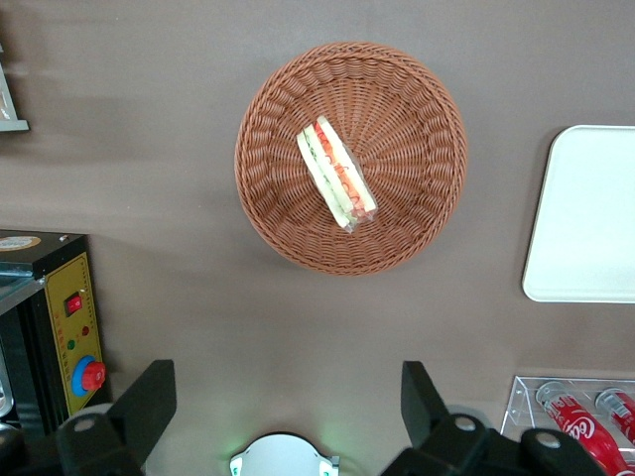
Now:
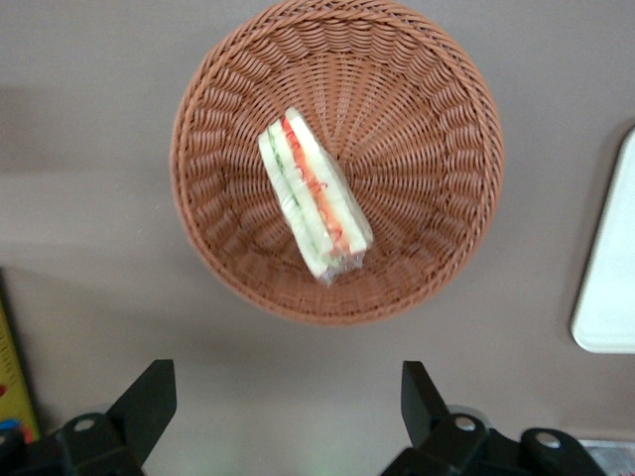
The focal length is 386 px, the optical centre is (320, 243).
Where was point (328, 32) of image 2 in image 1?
[349, 65]
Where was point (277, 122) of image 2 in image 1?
[310, 126]
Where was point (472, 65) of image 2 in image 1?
[445, 90]
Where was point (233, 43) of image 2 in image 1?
[286, 71]
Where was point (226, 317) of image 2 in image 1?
[262, 275]
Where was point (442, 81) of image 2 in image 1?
[425, 100]
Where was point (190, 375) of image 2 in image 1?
[230, 324]
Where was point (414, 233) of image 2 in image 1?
[405, 209]
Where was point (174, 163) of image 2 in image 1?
[238, 152]
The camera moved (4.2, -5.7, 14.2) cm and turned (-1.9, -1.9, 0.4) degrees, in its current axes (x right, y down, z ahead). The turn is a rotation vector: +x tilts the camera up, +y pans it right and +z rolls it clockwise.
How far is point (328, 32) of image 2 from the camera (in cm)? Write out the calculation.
Same point in image 1: (349, 65)
Lens distortion: small
Corrected for the turn = (349, 65) rotated by (1.9, 1.9, -0.4) degrees = (361, 48)
Shift in x = 361 - 328 = 33 px
Pixels from centre = 361 - 320 = 41 px
Depth = (focal length * move right - pixels from centre * move ahead) / shift = (386 * 4.2 - 41 * 14.2) / 33 = (1621.2 - 582.2) / 33 = 1039 / 33 = 31.5 cm
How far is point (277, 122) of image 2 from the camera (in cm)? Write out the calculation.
Same point in image 1: (310, 126)
Lens distortion: small
Corrected for the turn = (310, 126) rotated by (1.9, 1.9, -0.4) degrees = (322, 112)
Shift in x = 322 - 277 = 45 px
Pixels from centre = 322 - 320 = 2 px
Depth = (focal length * move right - pixels from centre * move ahead) / shift = (386 * 4.2 - 2 * 14.2) / 45 = (1621.2 - 28.4) / 45 = 1592.8 / 45 = 35.4 cm
